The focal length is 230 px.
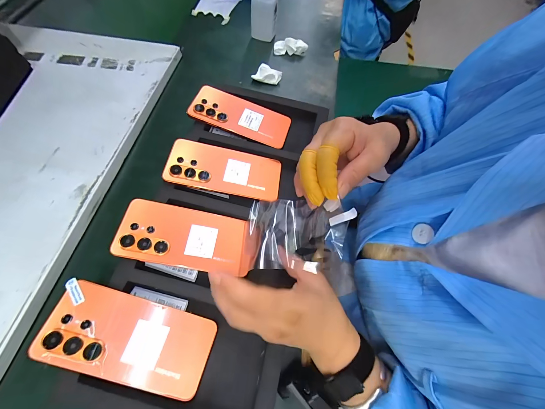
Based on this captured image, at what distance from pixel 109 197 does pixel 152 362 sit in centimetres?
23.2

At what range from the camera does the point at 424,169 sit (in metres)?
0.252

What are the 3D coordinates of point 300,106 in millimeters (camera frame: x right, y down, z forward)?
(51, -180, 424)

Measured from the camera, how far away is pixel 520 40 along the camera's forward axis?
0.190 meters

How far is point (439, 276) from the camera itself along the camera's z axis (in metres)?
0.185

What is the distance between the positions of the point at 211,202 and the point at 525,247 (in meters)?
0.315

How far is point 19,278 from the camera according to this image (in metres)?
0.282

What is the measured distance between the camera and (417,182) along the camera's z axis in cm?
24.3

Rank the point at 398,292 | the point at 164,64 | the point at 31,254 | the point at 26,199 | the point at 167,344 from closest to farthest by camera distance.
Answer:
the point at 398,292, the point at 167,344, the point at 31,254, the point at 26,199, the point at 164,64

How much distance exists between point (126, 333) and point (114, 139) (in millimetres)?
294

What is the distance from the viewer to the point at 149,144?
396mm

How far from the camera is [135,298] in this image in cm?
26.3

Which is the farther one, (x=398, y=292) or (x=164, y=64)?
(x=164, y=64)

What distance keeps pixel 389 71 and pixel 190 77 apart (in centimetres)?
82.5

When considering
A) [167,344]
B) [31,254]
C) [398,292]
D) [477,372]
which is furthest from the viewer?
[31,254]

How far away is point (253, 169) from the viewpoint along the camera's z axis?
14.40 inches

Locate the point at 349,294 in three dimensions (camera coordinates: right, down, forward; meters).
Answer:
(0.119, 0.137, 0.353)

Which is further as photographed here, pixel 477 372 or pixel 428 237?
pixel 428 237

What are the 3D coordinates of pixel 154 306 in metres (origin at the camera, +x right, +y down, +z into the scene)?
(-0.136, 0.118, 0.265)

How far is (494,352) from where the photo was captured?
0.153 metres

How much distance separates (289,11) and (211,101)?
61.2cm

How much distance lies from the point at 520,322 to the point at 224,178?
0.322 meters
